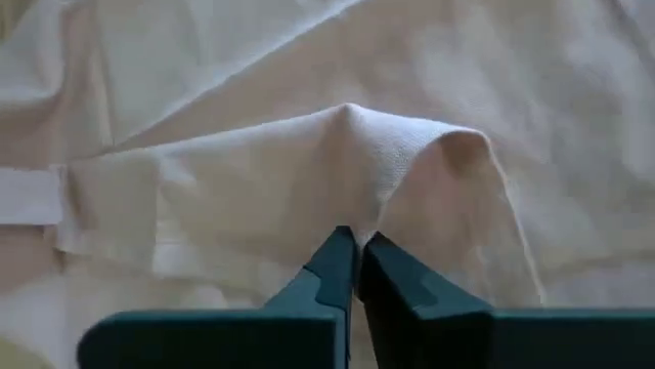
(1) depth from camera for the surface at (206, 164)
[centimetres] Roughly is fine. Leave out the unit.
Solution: 15
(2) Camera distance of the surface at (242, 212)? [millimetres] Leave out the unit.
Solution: 145
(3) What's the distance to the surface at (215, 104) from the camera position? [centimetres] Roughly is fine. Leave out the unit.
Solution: 16
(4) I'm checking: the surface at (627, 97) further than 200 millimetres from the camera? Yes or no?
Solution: No.
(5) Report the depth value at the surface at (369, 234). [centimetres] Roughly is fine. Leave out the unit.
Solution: 10
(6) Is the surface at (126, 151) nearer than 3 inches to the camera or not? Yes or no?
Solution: No.
